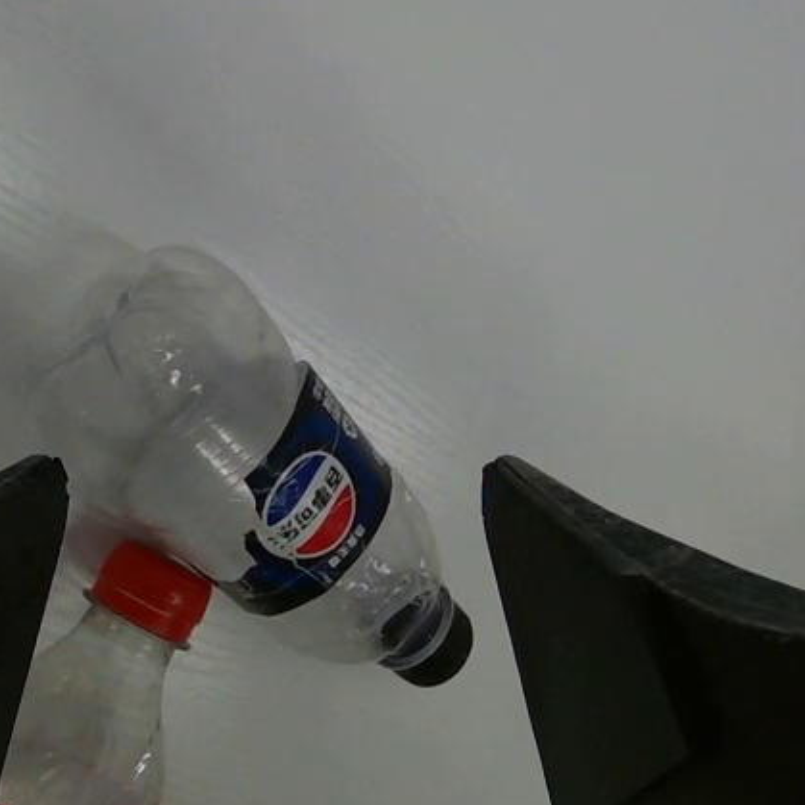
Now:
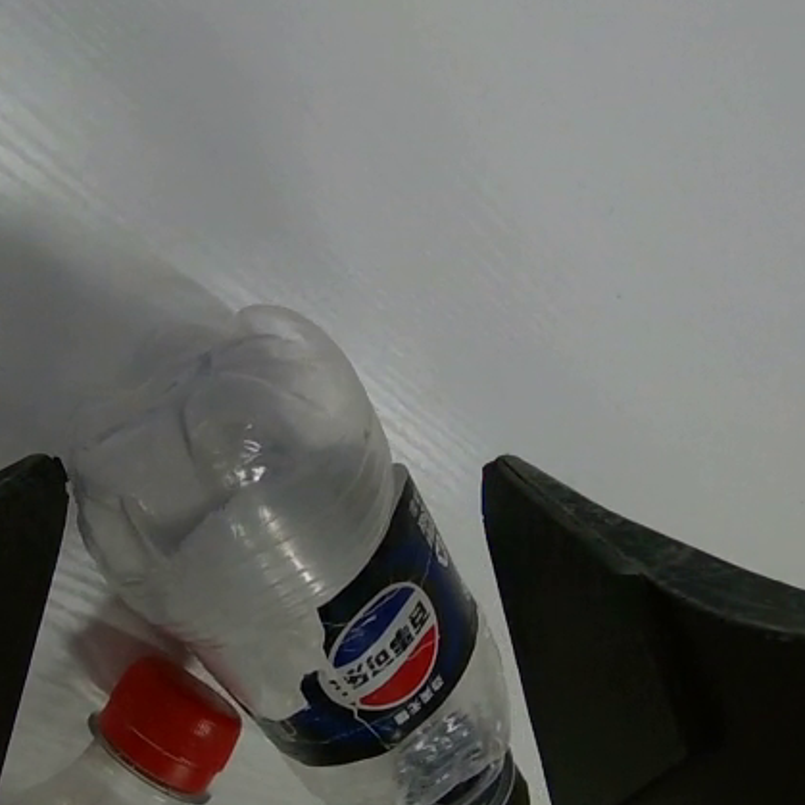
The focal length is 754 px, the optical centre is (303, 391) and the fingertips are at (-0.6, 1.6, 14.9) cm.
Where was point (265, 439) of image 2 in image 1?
[183, 356]
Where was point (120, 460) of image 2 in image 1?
[66, 386]
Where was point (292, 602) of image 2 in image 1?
[228, 484]
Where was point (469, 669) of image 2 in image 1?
[387, 518]
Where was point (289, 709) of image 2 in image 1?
[241, 570]
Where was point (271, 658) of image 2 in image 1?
[218, 528]
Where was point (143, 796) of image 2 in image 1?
[135, 647]
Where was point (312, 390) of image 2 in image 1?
[214, 309]
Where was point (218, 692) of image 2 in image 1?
[182, 563]
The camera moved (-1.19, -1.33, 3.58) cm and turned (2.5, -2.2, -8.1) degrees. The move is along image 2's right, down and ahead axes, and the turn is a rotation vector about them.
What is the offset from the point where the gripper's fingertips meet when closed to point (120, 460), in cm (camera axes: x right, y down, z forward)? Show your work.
Match in image 1: (66, 386)
Lens distortion: small
With the camera's turn undone = (66, 386) rotated by (-2.5, 2.2, 8.1) degrees = (98, 388)
Disparity in y = 388 - 460 = -72 px
Pixels from centre = 388 - 391 = -3 px
Depth = (focal length * move down - pixels from centre * move ahead) / disparity = (754 * (-1.33) - (-3) * 3.58) / (-72) = (-1002.82 - (-10.74)) / (-72) = -992.08 / (-72) = 13.8 cm
Right of the camera = (x - centre x) * depth / focal length = (120 - 303) * 13.8 / 754 = -3.3 cm
Down from the camera = (y - centre y) * depth / focal length = (460 - 391) * 13.8 / 754 = 1.3 cm
From the fingertips = (right, down, depth) - fingertips = (-3.3, 1.3, 13.8) - (-0.6, 1.6, 14.9) = (-2.7, -0.3, -1.1) cm
If I closed now, would that point be between the fingertips? maybe
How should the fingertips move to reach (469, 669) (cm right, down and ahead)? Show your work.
Match in image 1: (387, 518)
Lens distortion: small
With the camera's turn undone = (387, 518) rotated by (-2.5, 2.2, 8.1) degrees = (396, 565)
Disparity in y = 565 - 669 = -104 px
Pixels from centre = 565 - 391 = 174 px
Depth = (focal length * move down - pixels from centre * move ahead) / disparity = (754 * (-1.33) - 174 * 3.58) / (-104) = (-1002.82 - 622.92) / (-104) = -1625.74 / (-104) = 15.6 cm
Right of the camera = (x - centre x) * depth / focal length = (469 - 303) * 15.6 / 754 = 3.4 cm
Down from the camera = (y - centre y) * depth / focal length = (669 - 391) * 15.6 / 754 = 5.8 cm
From the fingertips = (right, down, depth) - fingertips = (3.4, 5.8, 15.6) - (-0.6, 1.6, 14.9) = (4.0, 4.2, 0.7) cm
If I closed now, would that point be between the fingertips? no
